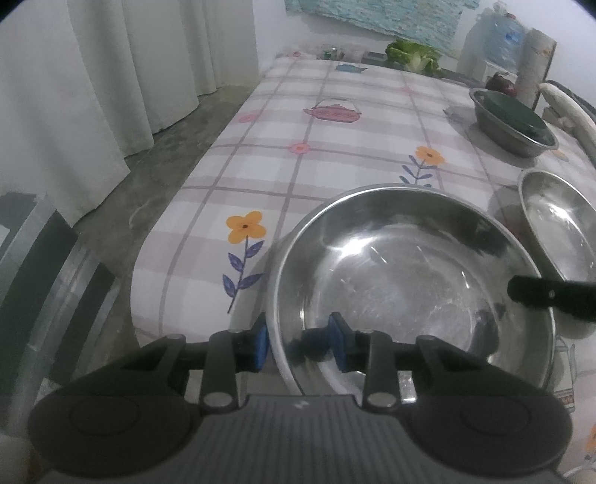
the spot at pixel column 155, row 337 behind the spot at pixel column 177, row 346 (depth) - 0.09 m
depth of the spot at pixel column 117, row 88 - 0.83 m
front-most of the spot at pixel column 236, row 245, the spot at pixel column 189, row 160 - the spot at pixel column 236, row 245
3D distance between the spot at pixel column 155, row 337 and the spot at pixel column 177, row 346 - 0.11 m
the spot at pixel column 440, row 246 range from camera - 0.19 m
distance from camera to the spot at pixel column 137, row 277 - 0.20 m
